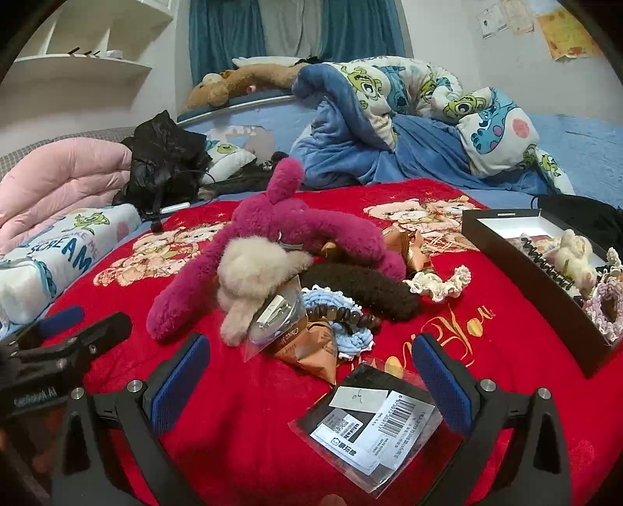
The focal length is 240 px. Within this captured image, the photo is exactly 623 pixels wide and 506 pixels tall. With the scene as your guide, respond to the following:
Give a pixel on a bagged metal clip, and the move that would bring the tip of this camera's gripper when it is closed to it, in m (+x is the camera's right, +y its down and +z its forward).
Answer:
(273, 314), offset (-0.029, 0.002, 0.050)

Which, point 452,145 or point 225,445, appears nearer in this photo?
point 225,445

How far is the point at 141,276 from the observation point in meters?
0.317

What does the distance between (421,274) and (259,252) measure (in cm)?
14.9

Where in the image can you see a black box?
(526, 273)

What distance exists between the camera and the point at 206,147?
1153 millimetres

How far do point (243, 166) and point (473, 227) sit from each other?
46.75 inches

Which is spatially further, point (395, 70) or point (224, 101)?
point (224, 101)

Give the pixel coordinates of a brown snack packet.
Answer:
(312,346)

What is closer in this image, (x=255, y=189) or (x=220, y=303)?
(x=220, y=303)

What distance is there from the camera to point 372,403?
124mm

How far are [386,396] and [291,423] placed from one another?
6.1 centimetres

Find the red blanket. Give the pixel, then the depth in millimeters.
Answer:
(487, 343), 146 millimeters

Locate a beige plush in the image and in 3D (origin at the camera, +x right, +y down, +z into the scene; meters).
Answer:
(253, 273), at (-0.044, 0.007, 0.185)

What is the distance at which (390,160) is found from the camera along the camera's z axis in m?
0.790

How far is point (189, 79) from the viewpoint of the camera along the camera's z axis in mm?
1158

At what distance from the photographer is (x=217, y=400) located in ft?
0.460

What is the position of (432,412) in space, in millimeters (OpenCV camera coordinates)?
(71, 86, 106)

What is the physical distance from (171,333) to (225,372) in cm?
7.3

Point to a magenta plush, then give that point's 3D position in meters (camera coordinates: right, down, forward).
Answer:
(273,218), at (-0.036, -0.044, 0.227)

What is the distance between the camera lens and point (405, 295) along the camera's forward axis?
0.188 m

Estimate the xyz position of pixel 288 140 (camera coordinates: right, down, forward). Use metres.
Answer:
(-0.121, -0.690, 1.213)

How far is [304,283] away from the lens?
22.9 cm
